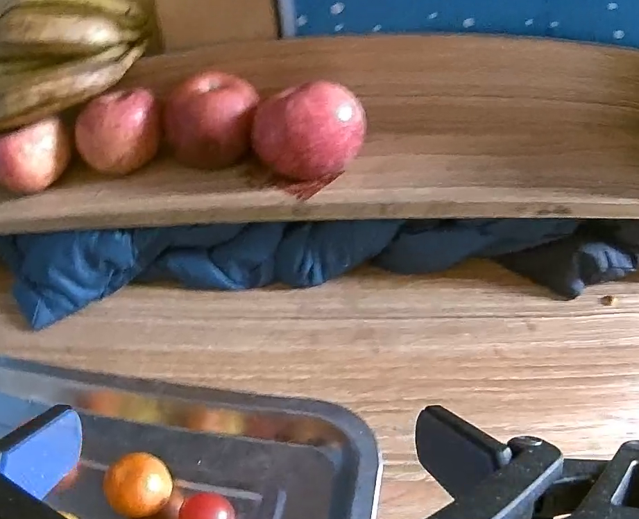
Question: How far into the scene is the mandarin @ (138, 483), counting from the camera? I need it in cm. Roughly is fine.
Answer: ~21 centimetres

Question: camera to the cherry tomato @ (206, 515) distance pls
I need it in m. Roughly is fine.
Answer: ~0.20 metres

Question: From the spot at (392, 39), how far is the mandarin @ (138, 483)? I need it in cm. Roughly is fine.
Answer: ~32 centimetres

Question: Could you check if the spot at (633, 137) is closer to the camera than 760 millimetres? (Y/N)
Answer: Y

